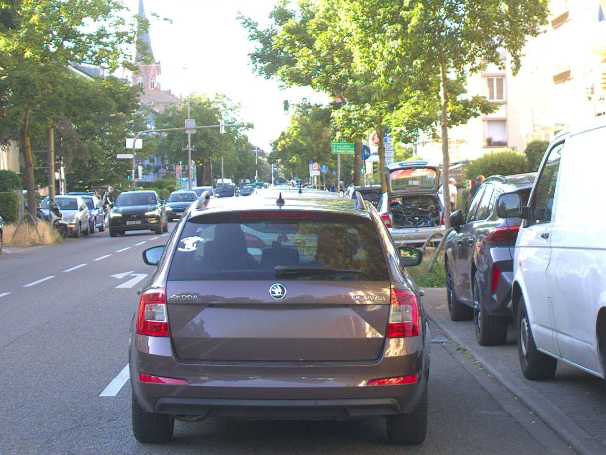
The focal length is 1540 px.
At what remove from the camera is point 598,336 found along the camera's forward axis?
954cm

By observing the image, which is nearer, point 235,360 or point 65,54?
point 235,360

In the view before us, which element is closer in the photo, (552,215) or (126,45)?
(552,215)

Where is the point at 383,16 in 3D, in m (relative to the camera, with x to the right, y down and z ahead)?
(1.30, -3.37, 24.78)

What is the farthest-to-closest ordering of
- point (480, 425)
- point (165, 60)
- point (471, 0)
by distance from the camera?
point (165, 60) > point (471, 0) > point (480, 425)

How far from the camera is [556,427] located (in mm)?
9960

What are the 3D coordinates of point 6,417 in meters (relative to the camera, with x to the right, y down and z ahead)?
(-1.97, 1.25, 10.23)

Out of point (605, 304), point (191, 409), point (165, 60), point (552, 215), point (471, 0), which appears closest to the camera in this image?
point (191, 409)

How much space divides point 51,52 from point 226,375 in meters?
36.8

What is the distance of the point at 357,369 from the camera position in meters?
8.09

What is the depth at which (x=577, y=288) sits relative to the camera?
1006 cm

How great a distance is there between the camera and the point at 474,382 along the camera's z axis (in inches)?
481

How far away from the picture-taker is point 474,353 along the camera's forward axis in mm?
14283

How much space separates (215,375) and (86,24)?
126 feet

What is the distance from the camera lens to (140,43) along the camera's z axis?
45223 mm

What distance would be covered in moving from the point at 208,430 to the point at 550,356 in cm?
390

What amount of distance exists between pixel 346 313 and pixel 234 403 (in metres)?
0.75

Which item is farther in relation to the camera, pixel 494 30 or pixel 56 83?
pixel 56 83

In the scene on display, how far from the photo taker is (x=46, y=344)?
14824 millimetres

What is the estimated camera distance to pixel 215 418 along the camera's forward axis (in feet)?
26.7

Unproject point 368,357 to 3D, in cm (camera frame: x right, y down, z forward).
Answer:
(35, 68, 813)

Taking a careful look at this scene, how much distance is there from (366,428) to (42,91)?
3661cm

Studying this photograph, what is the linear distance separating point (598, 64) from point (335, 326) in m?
58.6
